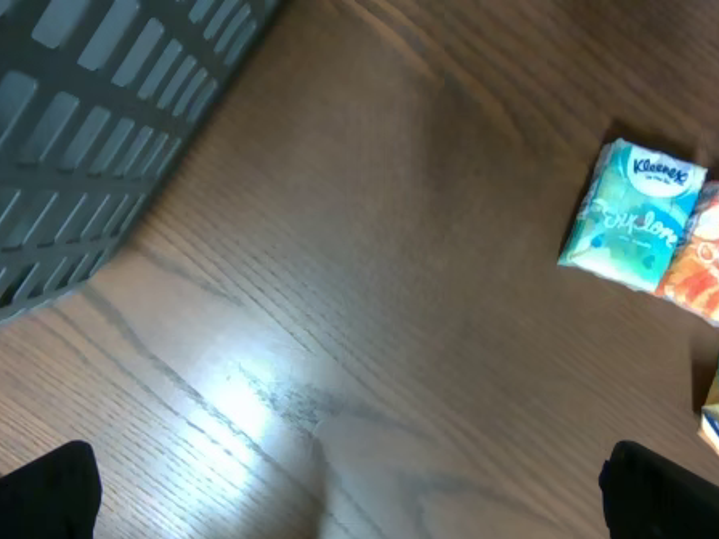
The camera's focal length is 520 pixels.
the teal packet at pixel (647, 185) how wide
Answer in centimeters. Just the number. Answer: 5.5
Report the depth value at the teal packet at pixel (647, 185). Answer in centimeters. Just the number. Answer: 28.1
